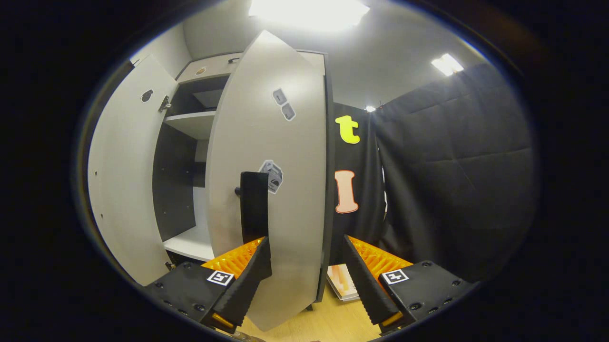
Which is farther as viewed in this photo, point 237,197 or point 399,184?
point 399,184

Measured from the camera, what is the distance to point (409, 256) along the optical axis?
613mm

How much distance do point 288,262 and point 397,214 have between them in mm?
828

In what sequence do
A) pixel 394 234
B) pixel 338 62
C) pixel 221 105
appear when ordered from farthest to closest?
pixel 338 62 > pixel 394 234 > pixel 221 105

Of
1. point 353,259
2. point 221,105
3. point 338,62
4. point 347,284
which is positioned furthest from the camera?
point 338,62

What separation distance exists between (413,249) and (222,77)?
1.306m

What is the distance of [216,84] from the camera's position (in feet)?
1.284

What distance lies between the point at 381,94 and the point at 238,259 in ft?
5.132

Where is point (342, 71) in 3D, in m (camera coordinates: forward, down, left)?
(1.039, -1.065, -0.351)

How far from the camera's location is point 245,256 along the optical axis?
10.3 cm

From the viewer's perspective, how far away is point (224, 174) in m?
0.256

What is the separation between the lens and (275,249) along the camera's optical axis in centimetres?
28.5

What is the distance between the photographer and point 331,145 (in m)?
0.326

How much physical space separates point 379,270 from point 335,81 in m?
1.476

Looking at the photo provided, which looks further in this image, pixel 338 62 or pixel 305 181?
pixel 338 62

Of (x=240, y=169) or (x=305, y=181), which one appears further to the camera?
(x=305, y=181)

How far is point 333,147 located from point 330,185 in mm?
96

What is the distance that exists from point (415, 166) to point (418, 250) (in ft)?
1.879

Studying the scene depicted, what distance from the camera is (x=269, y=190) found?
0.285 metres

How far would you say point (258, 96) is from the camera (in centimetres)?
28.2

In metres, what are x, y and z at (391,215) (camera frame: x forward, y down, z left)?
(0.885, 0.324, -0.601)

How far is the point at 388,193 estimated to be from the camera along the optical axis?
0.934m

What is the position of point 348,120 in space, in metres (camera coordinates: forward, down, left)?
(1.059, -0.470, -0.336)
